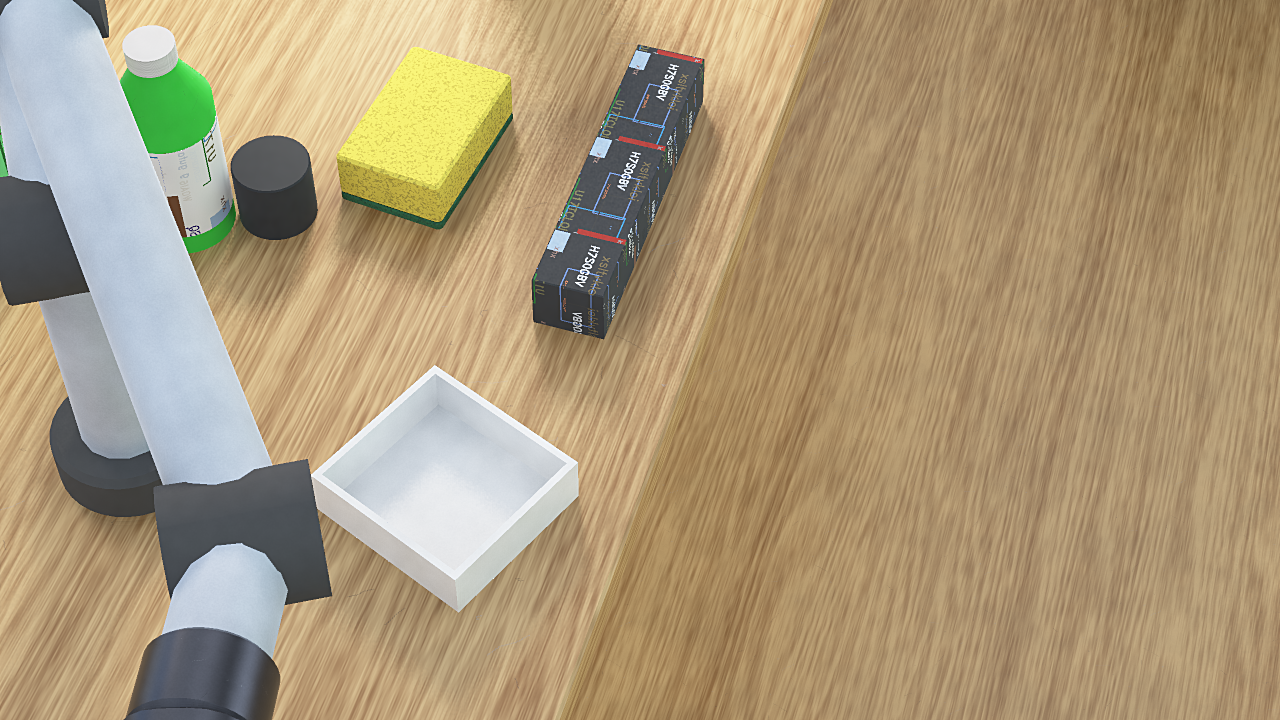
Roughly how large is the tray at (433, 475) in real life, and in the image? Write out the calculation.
Physical span ~ 11.5 cm
Edges: (366, 426), (527, 544)
Span in pixels = sqrt((527 - 366)**2 + (544 - 426)**2) = 200 px
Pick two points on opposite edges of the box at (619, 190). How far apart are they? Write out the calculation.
Physical span ~ 5.3 cm
Edges: (580, 174), (658, 207)
Span in pixels = sqrt((658 - 580)**2 + (207 - 174)**2) = 85 px
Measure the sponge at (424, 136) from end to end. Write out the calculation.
Physical span ~ 11.5 cm
Edges: (377, 209), (471, 64)
Span in pixels = sqrt((471 - 377)**2 + (209 - 64)**2) = 173 px
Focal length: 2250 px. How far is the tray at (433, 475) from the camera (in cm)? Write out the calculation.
Distance = focal length * physical span / span in pixels = 2250 * 11.5 / 200 = 129.4 cm
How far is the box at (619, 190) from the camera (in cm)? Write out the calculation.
Distance = focal length * physical span / span in pixels = 2250 * 5.3 / 85 = 140.3 cm
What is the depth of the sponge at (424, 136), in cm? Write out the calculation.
Distance = focal length * physical span / span in pixels = 2250 * 11.5 / 173 = 149.6 cm
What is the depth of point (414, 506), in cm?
127.4
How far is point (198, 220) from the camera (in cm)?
137.6
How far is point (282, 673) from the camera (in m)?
1.209
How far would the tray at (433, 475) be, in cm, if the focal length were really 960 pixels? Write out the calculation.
Distance = focal length * physical span / span in pixels = 960 * 11.5 / 200 = 55.2 cm
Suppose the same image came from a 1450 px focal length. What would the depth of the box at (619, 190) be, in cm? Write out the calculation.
Distance = focal length * physical span / span in pixels = 1450 * 5.3 / 85 = 90.4 cm
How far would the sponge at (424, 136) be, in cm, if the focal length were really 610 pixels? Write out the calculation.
Distance = focal length * physical span / span in pixels = 610 * 11.5 / 173 = 40.5 cm
